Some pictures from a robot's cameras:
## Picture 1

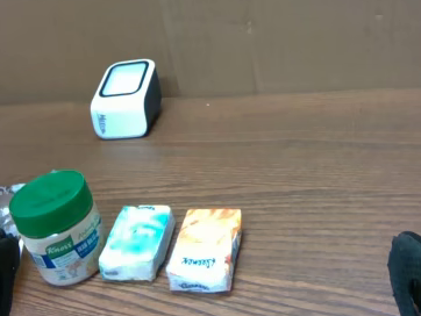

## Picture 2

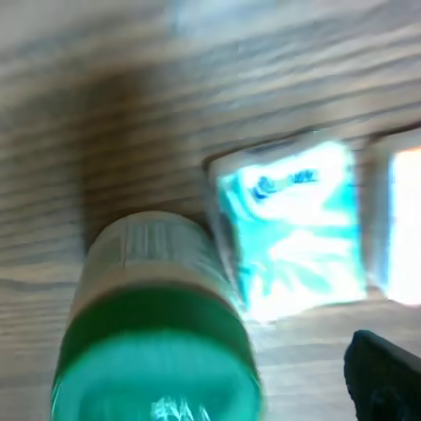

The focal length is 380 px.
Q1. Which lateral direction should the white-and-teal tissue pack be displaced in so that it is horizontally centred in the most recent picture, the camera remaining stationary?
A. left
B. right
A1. A

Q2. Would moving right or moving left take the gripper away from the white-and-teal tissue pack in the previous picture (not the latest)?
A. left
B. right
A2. B

